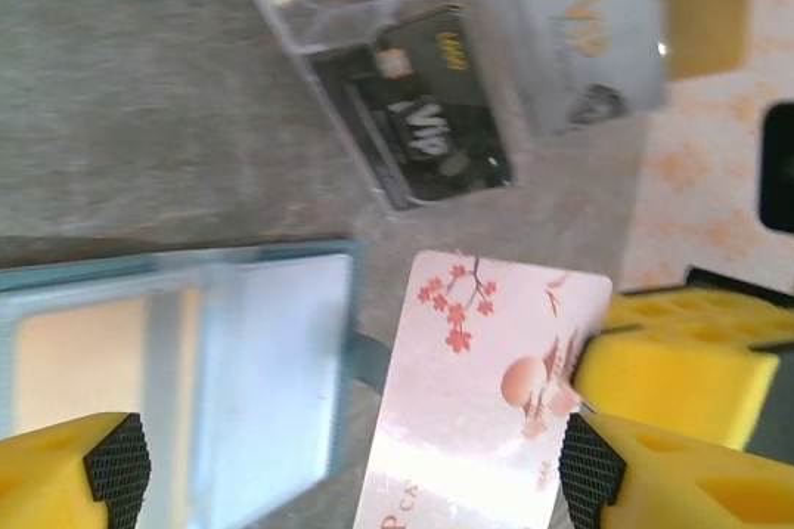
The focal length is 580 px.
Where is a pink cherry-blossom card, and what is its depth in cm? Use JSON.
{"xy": [486, 415], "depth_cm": 13.7}
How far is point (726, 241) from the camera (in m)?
0.64
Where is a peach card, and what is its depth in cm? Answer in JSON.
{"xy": [102, 364], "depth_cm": 14.8}
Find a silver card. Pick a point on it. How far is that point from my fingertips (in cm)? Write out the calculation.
Where the fingertips would meet: pixel (352, 439), depth: about 9.4 cm
Silver card: pixel (589, 16), depth: about 20.9 cm
Forward = object depth - fingertip depth = 20.9 - 9.4 = 11.5 cm
Right of the fingertips: about 8.7 cm
Down from the fingertips: about -11.0 cm
Straight-line distance = sqrt(forward^2 + right^2 + down^2) = sqrt(11.5^2 + 8.7^2 + (-11.0)^2) = 18.1 cm
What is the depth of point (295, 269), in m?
0.21
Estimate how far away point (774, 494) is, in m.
0.07
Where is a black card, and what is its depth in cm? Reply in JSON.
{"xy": [430, 113], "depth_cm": 21.7}
